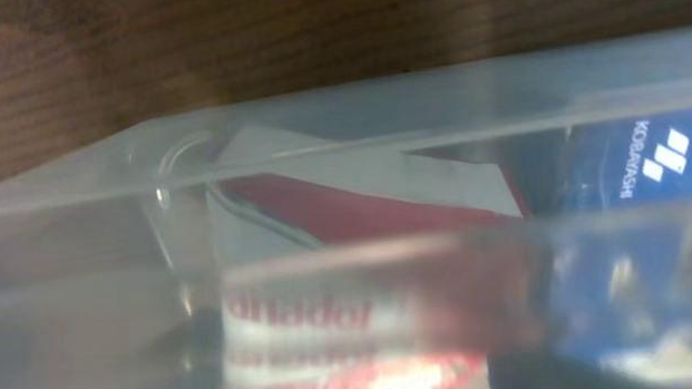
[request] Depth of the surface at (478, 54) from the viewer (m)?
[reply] approx. 0.098 m
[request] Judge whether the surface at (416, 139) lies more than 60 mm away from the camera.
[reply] yes
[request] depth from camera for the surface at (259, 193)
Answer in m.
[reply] approx. 0.111 m
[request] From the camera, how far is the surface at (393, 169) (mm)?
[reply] approx. 106 mm
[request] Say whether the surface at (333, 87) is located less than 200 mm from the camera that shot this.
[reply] yes
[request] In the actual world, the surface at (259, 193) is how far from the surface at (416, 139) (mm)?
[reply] approx. 50 mm
